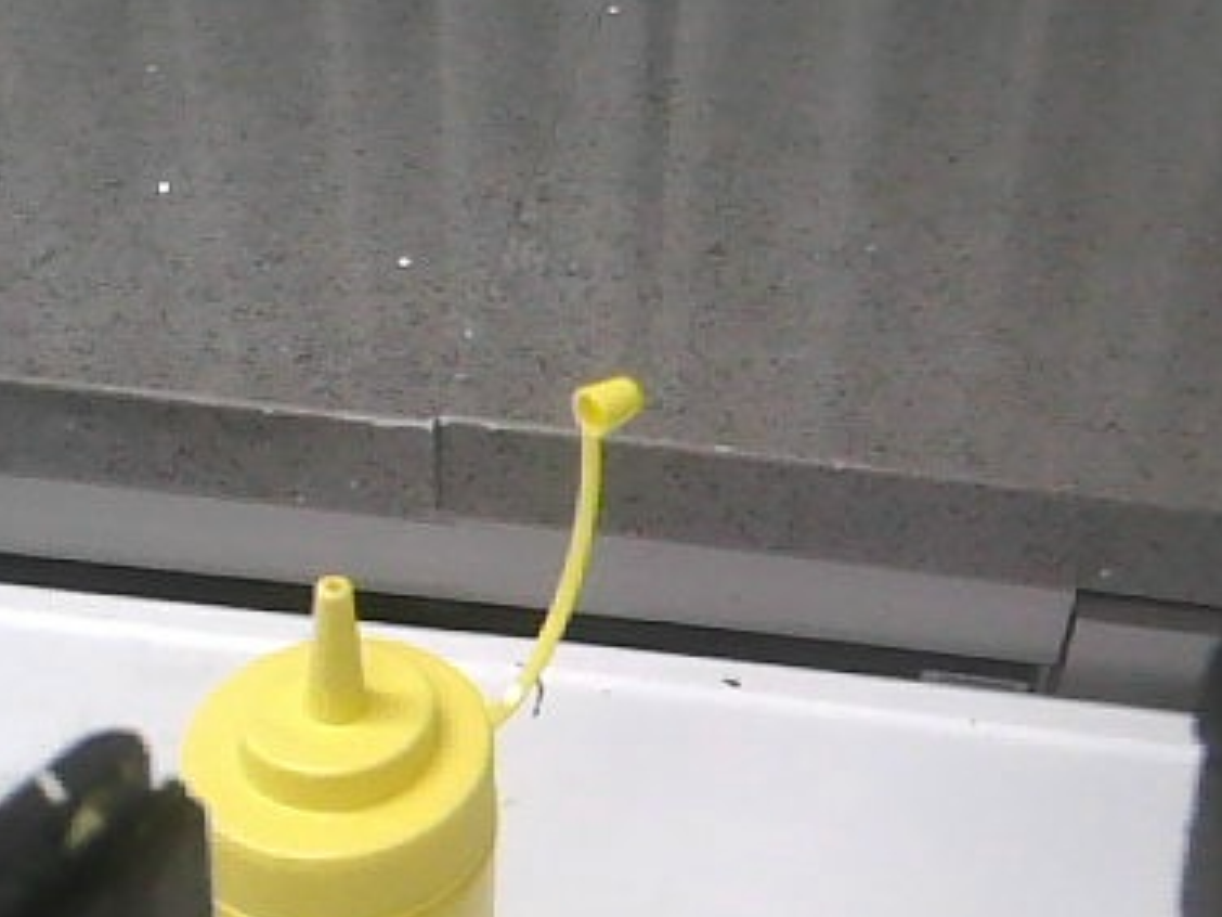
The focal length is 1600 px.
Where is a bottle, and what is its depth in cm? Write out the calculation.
Position in the image: (342, 759)
Opposite edges: (183, 747), (495, 809)
Size in the image = √((495 − 183)² + (809 − 747)²) = 318 px
Physical size ≈ 6.0 cm
Distance = focal length × physical size / size in the image = 1600 × 6.0 / 318 = 30.2 cm
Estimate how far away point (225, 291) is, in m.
0.593
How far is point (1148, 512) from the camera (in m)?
0.520
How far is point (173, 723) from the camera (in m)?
0.534
